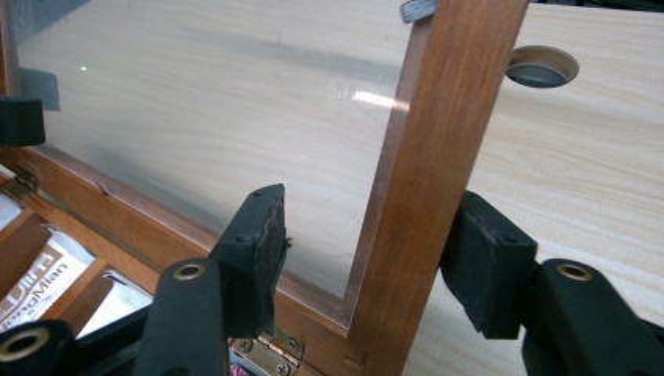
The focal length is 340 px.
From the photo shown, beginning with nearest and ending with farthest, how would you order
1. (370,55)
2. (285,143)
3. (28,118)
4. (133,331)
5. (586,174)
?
(133,331) < (28,118) < (586,174) < (285,143) < (370,55)

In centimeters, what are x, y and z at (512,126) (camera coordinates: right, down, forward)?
(11.6, -4.0, 21.5)

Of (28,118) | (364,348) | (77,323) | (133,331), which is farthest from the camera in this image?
(28,118)

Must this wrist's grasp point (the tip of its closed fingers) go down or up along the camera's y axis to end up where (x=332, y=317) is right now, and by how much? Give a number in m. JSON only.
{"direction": "down", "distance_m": 0.027}

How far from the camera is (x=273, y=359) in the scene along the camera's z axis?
0.349 feet

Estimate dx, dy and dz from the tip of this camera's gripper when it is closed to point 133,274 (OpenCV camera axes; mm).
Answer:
(-89, 27, 26)

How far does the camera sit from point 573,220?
0.576 ft

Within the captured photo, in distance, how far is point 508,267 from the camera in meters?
0.070

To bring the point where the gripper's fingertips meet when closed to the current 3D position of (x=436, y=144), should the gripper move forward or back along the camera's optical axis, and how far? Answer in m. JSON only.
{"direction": "back", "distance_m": 0.035}

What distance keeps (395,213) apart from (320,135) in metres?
0.164

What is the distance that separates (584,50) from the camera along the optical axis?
24.2 cm

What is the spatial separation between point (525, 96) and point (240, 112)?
206 millimetres

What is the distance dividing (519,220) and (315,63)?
0.199 metres

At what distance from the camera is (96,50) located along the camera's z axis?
0.369 m

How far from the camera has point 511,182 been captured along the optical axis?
19.4cm

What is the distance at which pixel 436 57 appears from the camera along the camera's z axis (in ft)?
0.240

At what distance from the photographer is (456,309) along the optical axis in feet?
0.528

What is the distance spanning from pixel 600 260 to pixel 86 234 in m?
0.243

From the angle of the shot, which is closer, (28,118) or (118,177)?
(28,118)

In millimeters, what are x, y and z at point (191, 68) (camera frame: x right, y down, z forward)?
(-130, -113, 317)

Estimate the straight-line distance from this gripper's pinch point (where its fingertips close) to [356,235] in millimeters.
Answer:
79

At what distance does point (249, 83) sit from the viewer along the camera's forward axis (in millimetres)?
287

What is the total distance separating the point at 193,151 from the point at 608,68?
0.970 ft

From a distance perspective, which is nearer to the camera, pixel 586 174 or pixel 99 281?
pixel 99 281

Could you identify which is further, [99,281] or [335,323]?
[99,281]

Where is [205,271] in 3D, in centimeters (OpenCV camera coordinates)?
(-2.4, 1.6, 6.7)
